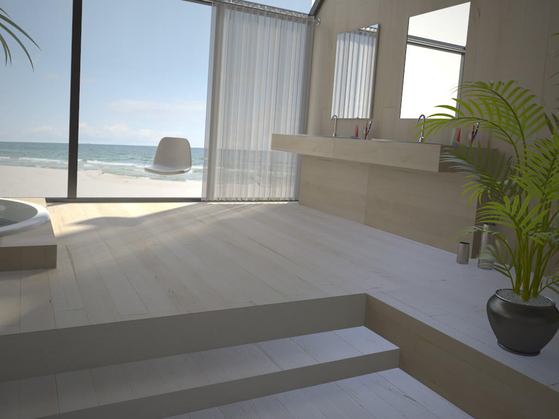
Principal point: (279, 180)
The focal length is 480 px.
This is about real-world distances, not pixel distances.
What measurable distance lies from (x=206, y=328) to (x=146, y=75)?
1352 cm

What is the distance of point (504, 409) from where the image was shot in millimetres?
1743

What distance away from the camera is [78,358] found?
1826mm

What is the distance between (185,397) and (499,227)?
8.13 feet

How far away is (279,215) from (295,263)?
5.56ft

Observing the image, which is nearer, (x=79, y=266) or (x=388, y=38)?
(x=79, y=266)

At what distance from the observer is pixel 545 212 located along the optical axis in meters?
1.69

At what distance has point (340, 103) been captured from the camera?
4.98m

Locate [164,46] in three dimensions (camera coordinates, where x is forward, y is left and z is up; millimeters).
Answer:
(14556, 3478, 4035)

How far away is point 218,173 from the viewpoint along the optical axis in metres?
5.08

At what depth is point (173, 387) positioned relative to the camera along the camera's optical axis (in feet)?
5.78

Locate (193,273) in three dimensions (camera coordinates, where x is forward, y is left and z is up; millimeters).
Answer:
(2583, 460, -498)

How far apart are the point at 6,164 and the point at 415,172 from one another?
12651mm

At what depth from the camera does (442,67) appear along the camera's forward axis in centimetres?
381

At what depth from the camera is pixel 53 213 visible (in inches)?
157

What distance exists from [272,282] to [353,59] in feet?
9.71

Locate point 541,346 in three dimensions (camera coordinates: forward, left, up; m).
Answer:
(1.79, -0.97, -0.62)

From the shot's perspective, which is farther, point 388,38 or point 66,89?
point 66,89

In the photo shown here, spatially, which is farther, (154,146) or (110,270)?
(154,146)

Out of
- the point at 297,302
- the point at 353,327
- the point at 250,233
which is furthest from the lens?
the point at 250,233

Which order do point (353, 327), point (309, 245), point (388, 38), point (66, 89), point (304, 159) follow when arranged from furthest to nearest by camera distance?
1. point (66, 89)
2. point (304, 159)
3. point (388, 38)
4. point (309, 245)
5. point (353, 327)

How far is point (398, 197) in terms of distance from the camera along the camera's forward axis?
4.03 metres

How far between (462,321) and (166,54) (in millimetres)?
13877
